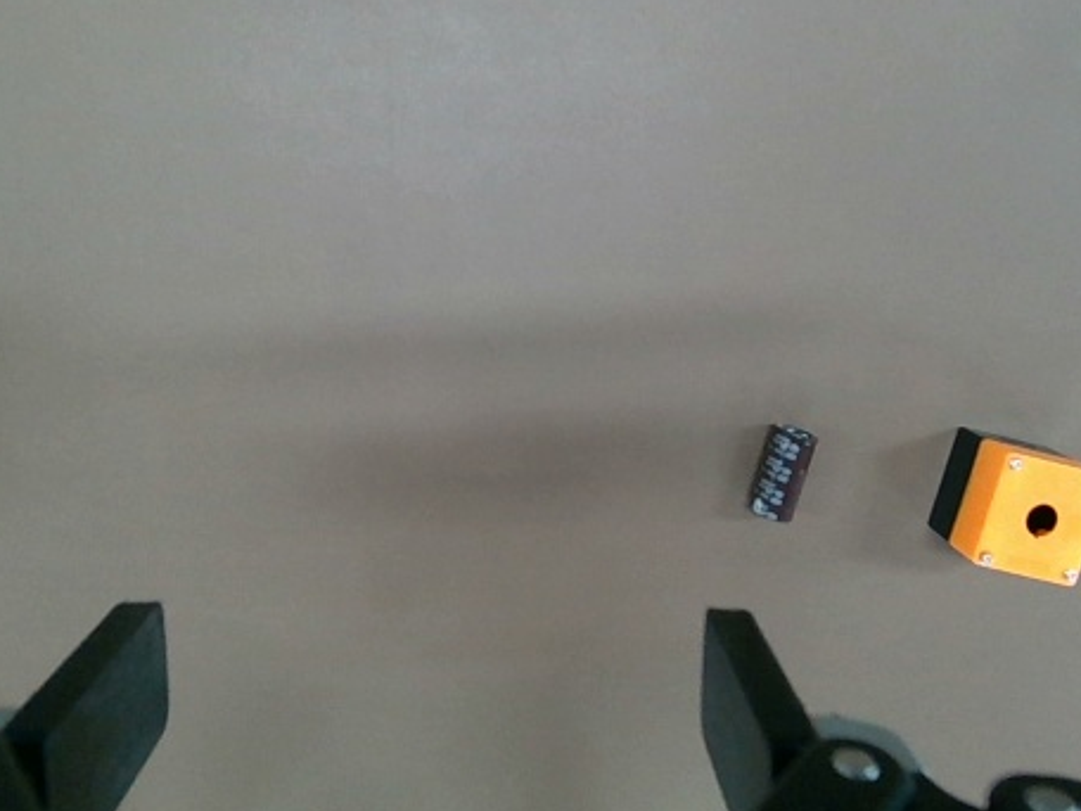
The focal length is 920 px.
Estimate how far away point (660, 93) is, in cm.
61.0
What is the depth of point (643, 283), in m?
0.626
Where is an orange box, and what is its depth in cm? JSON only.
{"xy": [1015, 506], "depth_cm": 58.7}
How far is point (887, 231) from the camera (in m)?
0.624
